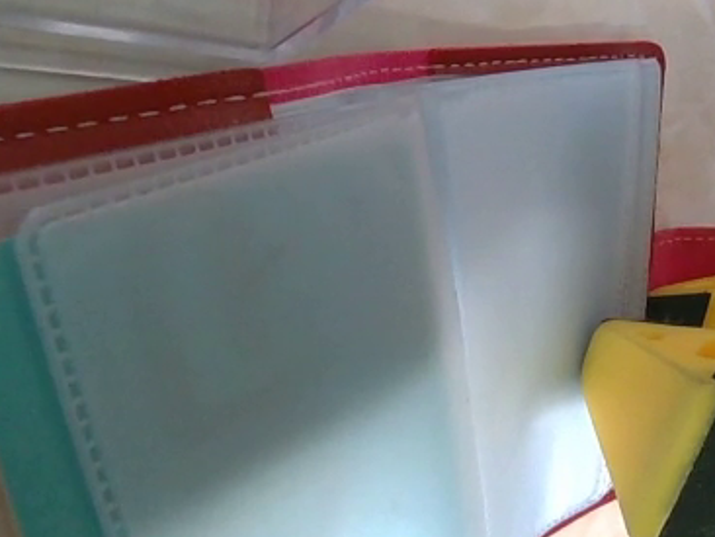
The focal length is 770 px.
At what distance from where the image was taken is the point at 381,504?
0.370 ft

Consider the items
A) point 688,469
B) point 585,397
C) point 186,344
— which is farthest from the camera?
point 585,397

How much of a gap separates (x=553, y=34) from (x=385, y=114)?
0.049m

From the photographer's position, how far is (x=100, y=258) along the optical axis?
0.261ft

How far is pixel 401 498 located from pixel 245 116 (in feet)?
0.198

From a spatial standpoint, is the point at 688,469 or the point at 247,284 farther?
the point at 688,469

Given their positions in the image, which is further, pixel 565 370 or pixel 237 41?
pixel 565 370

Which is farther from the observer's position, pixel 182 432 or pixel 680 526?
pixel 680 526

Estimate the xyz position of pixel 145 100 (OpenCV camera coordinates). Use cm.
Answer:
(-2.4, -2.0, 9.2)

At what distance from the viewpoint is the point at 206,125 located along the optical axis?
0.314ft

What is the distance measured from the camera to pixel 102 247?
0.080 metres

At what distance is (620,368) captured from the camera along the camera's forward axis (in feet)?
0.442

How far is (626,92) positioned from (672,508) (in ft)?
0.248

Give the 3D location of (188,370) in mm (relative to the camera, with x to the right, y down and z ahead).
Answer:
(-19, 11, 88)

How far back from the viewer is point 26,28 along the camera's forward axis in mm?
89

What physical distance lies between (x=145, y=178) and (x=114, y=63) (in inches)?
0.79

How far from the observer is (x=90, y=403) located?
0.080m

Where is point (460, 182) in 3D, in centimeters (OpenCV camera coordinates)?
(1.6, -1.3, 11.8)

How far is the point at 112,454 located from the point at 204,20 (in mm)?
53

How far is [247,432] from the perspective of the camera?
0.310 feet

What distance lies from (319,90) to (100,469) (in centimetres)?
5.4

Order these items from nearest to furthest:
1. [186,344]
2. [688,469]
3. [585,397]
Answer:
[186,344] < [688,469] < [585,397]

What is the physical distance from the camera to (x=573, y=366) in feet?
0.487
